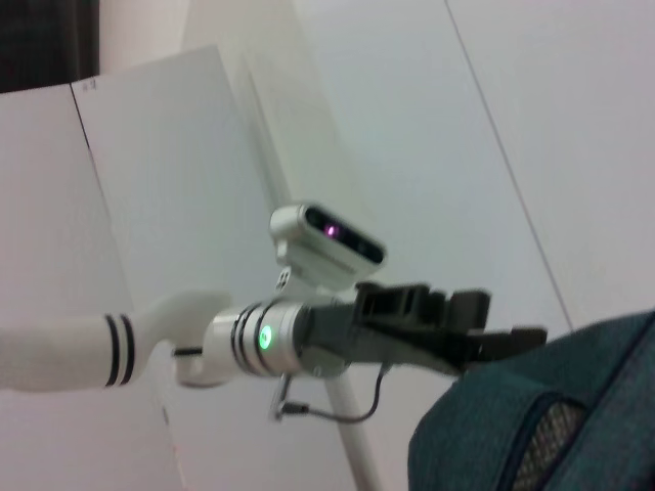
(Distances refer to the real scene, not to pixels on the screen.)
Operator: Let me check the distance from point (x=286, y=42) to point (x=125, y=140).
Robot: roughly 0.48 meters
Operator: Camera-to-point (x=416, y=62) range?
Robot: roughly 0.85 meters
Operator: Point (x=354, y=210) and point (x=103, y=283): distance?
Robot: roughly 0.60 meters
